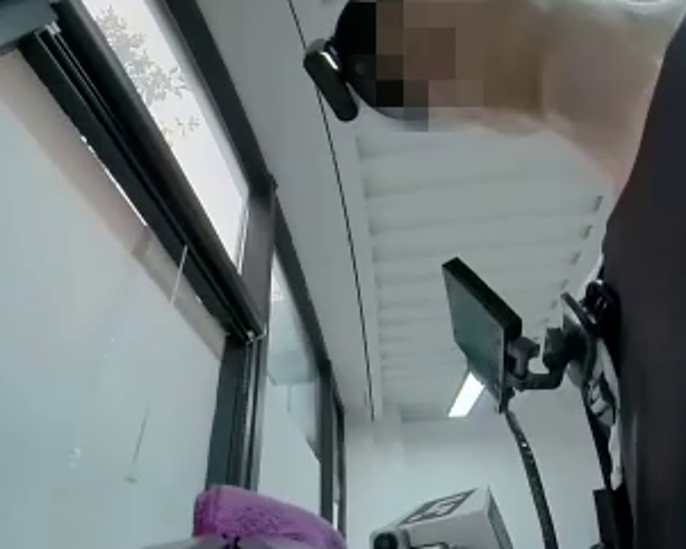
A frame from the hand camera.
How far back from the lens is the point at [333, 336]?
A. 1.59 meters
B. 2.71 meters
B
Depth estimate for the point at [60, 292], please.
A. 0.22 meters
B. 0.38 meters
B
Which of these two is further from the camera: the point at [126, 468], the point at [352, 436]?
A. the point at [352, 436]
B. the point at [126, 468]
A
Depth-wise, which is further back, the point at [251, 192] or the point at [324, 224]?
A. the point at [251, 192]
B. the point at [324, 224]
B
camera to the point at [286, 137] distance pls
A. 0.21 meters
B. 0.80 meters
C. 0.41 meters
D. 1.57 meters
D
